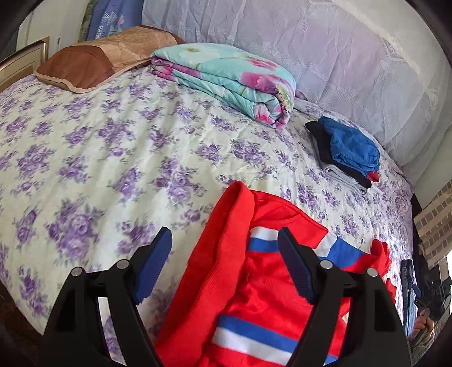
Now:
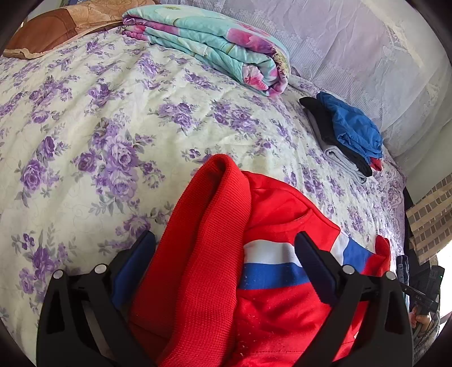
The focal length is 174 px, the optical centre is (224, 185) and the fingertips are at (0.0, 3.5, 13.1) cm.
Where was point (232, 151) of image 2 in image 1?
[245, 177]
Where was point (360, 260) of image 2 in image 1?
[348, 258]
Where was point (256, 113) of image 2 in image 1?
[263, 147]
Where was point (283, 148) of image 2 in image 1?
[282, 172]
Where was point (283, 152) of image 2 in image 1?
[282, 175]
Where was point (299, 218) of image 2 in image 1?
[287, 220]
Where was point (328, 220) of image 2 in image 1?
[315, 223]
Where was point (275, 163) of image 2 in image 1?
[274, 184]
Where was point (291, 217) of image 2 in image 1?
[281, 219]
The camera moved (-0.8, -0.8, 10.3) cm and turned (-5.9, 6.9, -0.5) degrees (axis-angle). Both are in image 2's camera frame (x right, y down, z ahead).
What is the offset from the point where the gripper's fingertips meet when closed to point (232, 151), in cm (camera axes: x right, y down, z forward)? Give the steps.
Match in image 1: (245, 177)
Lens distortion: small
With the camera's turn undone = (245, 177) rotated by (5.9, -6.9, 0.5) degrees = (224, 159)
Shift in x = 224 - 232 = -8 px, too small to triangulate
Depth ≈ 17.1 cm
Right of the camera = (x - centre x) · depth / focal length = (232 - 224) · 17.1 / 174 = 0.8 cm
Down from the camera = (y - centre y) · depth / focal length = (151 - 185) · 17.1 / 174 = -3.3 cm
From the fingertips = (right, down, depth) - fingertips = (0.8, -3.3, 17.1) - (0.0, 3.5, 13.1) = (0.8, -6.8, 4.0) cm
Is that point where the fingertips would close? no
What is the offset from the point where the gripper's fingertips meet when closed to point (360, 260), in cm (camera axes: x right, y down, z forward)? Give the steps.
Match in image 1: (348, 258)
Lens distortion: too large to triangulate
Depth ≈ 20.8 cm
Right of the camera ≈ 23.3 cm
Down from the camera ≈ 12.9 cm
From the fingertips = (right, down, depth) - fingertips = (23.3, 12.9, 20.8) - (0.0, 3.5, 13.1) = (23.3, 9.4, 7.7) cm
Is that point where the fingertips would close? no
